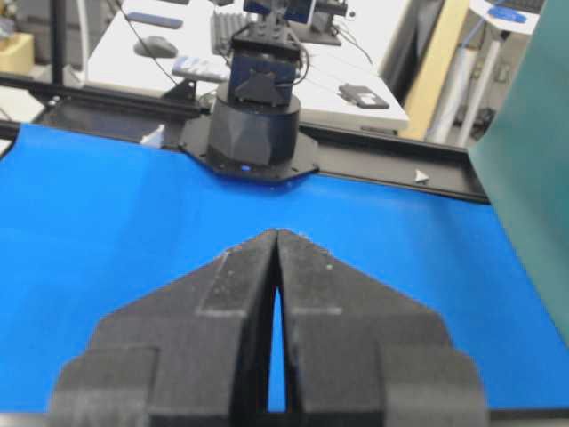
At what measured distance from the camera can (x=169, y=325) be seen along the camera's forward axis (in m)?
0.086

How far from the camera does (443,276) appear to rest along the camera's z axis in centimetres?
67.8

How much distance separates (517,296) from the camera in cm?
67.3

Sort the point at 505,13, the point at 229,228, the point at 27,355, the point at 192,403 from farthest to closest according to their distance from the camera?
the point at 505,13 > the point at 229,228 > the point at 27,355 > the point at 192,403

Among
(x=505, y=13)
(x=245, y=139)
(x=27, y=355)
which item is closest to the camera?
(x=27, y=355)

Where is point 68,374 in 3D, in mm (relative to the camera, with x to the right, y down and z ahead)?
(-29, 21, 78)

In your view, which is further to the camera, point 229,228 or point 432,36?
point 432,36

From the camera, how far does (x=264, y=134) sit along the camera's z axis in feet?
2.498

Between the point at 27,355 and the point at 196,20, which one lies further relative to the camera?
the point at 196,20

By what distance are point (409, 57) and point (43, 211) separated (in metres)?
2.013

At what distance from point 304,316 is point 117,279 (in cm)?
50.6

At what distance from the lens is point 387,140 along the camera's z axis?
0.930 meters

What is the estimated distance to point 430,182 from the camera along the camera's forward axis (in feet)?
2.823

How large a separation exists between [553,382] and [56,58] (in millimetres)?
804

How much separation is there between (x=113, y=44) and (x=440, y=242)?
80.5cm

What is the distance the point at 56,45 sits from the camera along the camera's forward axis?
34.47 inches

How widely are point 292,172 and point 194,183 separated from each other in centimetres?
13.4

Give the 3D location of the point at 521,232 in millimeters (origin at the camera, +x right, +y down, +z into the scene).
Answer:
(314, 16, 752)

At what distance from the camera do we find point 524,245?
2.419ft

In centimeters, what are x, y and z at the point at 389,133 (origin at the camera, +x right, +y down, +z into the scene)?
(23.5, -18.6, 124.2)

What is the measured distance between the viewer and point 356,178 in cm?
81.9

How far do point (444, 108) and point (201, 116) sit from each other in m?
1.863

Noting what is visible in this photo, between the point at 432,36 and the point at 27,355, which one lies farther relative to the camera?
the point at 432,36
